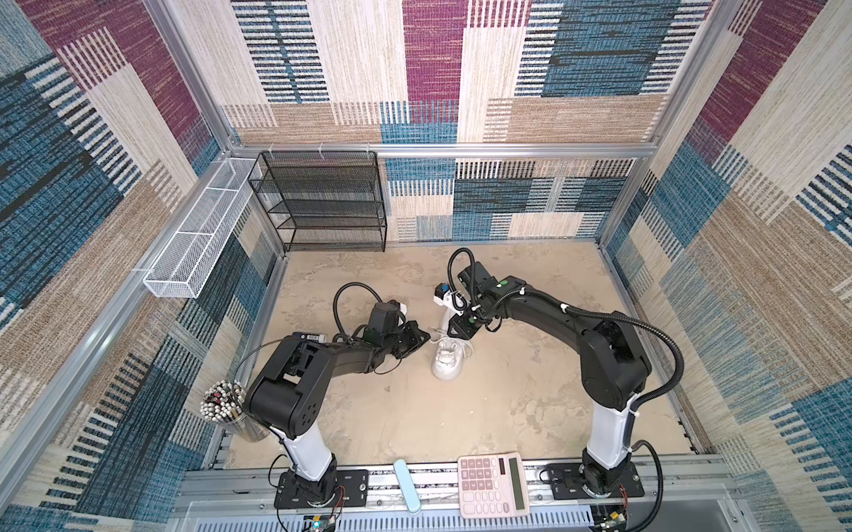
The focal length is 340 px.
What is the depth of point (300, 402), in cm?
47.7
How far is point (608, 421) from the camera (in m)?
0.58
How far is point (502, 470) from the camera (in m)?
0.75
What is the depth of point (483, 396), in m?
0.88
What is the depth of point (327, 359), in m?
0.51
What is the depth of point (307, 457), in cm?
57.9
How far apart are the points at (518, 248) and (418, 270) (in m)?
0.38
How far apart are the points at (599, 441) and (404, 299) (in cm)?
64.8
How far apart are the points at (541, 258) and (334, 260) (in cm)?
72.7
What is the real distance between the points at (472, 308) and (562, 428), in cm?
40.5
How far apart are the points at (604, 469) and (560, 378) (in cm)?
27.9
